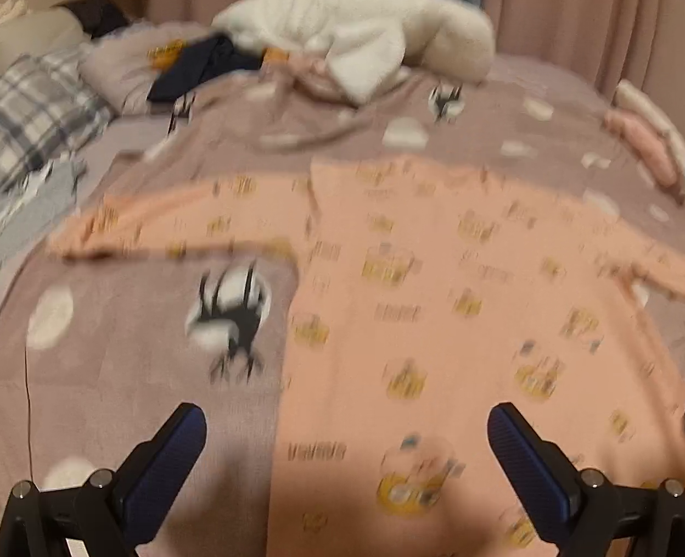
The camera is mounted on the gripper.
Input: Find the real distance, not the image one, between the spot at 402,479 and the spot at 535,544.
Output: 9.0 cm
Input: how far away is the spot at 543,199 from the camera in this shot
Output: 37.0 cm
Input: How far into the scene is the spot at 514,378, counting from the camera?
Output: 19.4 cm
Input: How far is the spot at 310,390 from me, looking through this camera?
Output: 18.6 cm
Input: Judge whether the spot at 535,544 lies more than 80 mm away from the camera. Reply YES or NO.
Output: YES
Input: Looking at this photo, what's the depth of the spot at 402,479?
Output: 14.9 cm
